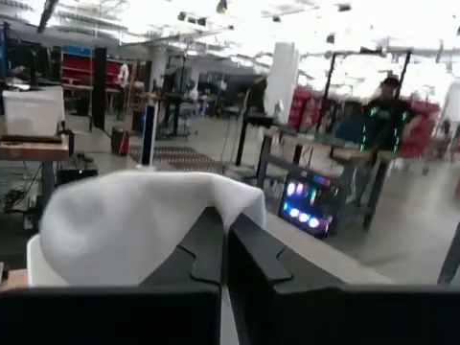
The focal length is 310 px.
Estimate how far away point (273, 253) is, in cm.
7.1
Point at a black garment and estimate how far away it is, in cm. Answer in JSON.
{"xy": [388, 113], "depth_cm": 288.6}
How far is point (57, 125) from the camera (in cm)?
188.0
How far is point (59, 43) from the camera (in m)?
4.553
